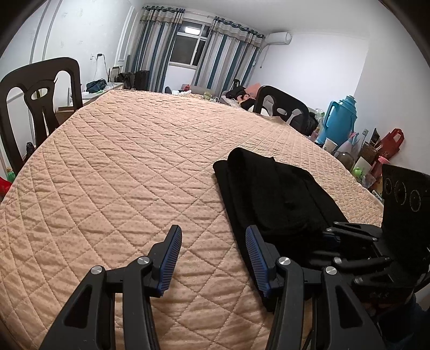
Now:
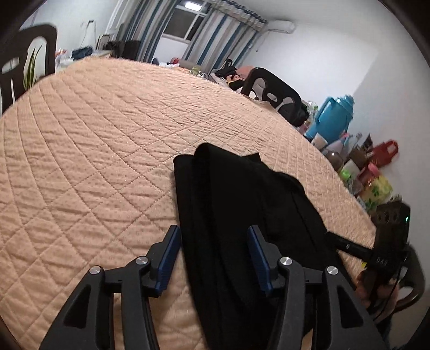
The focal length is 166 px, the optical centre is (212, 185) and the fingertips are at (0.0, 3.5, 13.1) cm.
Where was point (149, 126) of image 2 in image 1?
[188, 145]
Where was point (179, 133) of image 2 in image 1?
[211, 149]
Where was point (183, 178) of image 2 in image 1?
[223, 178]
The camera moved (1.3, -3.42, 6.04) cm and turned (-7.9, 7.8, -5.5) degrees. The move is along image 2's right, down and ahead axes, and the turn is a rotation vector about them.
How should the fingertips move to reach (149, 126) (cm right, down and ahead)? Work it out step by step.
Match in image 1: (188, 145)
Lens distortion: too large to triangulate
Estimated depth ≈ 19.5 cm
Right of the camera ≈ -8.2 cm
Down from the camera ≈ -7.5 cm
Offset = (right, down, depth) - fingertips = (-8.2, -7.5, 19.5) - (0.0, 3.5, 13.1) = (-8.2, -11.0, 6.4) cm
Is that point where the fingertips would close? no
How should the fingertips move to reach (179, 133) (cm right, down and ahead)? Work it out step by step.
Match in image 1: (211, 149)
Lens distortion: too large to triangulate
Estimated depth ≈ 21.4 cm
Right of the camera ≈ -4.4 cm
Down from the camera ≈ -7.0 cm
Offset = (right, down, depth) - fingertips = (-4.4, -7.0, 21.4) - (0.0, 3.5, 13.1) = (-4.4, -10.5, 8.3) cm
Is that point where the fingertips would close? no
